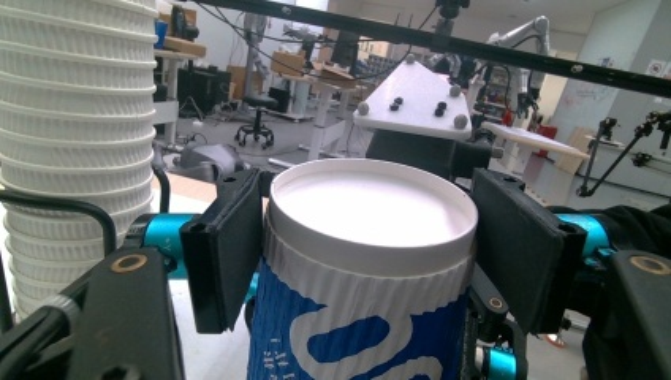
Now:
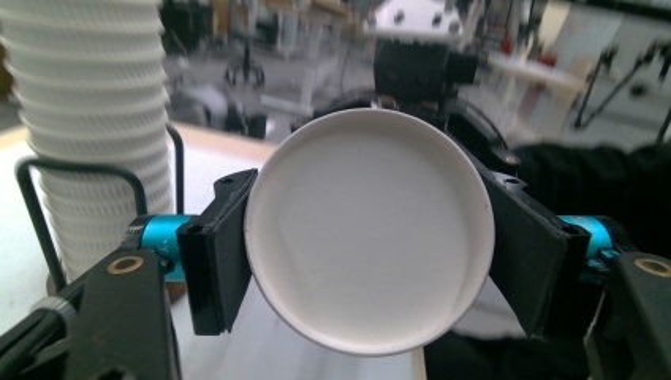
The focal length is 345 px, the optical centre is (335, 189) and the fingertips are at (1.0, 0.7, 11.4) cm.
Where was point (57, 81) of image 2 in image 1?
[35, 108]
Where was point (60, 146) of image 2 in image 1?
[29, 179]
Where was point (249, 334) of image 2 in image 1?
out of view
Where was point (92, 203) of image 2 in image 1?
[56, 243]
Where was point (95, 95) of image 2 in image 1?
[74, 127]
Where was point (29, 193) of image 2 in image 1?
out of view
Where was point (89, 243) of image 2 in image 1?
[47, 288]
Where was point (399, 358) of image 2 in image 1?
out of view
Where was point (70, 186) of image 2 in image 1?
[34, 222]
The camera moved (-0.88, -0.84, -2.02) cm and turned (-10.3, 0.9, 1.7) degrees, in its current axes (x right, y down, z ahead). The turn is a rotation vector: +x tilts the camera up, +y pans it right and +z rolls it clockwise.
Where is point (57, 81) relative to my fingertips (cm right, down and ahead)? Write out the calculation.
Same point in image 1: (35, 108)
Lens distortion: small
Corrected for the turn = (35, 108) rotated by (10.3, -0.9, -1.7) degrees = (4, 47)
Disparity in x = 4 − 57 = -53 px
Pixels from centre = 4 − 335 = -331 px
Depth = (focal length × move right − pixels from centre × move ahead) / disparity = (345 × (-0.88) − (-331) × (-2.02)) / (-53) = (-303.6 − 668.62) / (-53) = -972.22 / (-53) = 18.3 cm
Right of the camera ≈ -14.9 cm
Down from the camera ≈ -5.8 cm
From the fingertips = (right, down, depth) − fingertips = (-14.9, -5.8, 18.3) − (1.0, 0.7, 11.4) = (-15.9, -6.5, 6.9) cm
Is that point where the fingertips would close? no
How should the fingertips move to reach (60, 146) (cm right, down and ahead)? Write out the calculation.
Same point in image 1: (29, 179)
Lens distortion: small
Corrected for the turn = (29, 179) rotated by (10.3, -0.9, -1.7) degrees = (12, 125)
Disparity in x = 12 − 60 = -48 px
Pixels from centre = 12 − 335 = -323 px
Depth = (focal length × move right − pixels from centre × move ahead) / disparity = (345 × (-0.88) − (-323) × (-2.02)) / (-48) = (-303.6 − 652.46) / (-48) = -956.06 / (-48) = 19.9 cm
Right of the camera ≈ -16.1 cm
Down from the camera ≈ -2.5 cm
From the fingertips = (right, down, depth) − fingertips = (-16.1, -2.5, 19.9) − (1.0, 0.7, 11.4) = (-17.1, -3.2, 8.5) cm
Is that point where the fingertips would close? no
